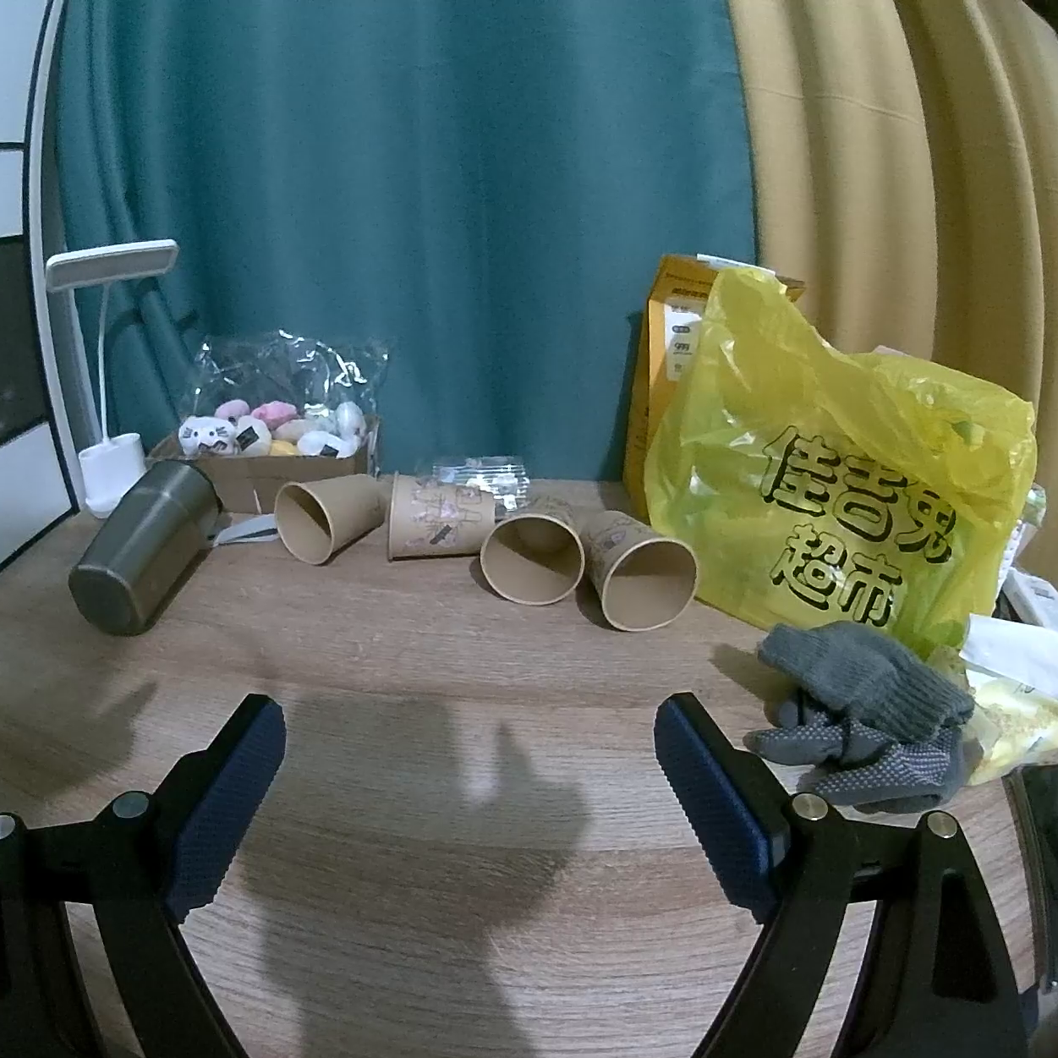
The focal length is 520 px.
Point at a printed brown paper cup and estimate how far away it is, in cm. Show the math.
Pixel: (342, 521)
Endpoints: (325, 479), (334, 552)
Apparent span = sqrt((334 - 325)^2 + (552 - 479)^2) = 74 px
Actual span: about 6.1 cm
Distance = focal length * actual span / apparent span = 520 * 6.1 / 74 = 42.9 cm
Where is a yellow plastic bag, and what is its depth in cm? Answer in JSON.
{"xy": [826, 486], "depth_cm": 31.5}
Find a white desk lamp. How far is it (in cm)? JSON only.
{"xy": [112, 463], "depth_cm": 52.7}
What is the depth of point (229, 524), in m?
0.484
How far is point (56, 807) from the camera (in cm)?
20.0
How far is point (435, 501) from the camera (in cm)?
41.1
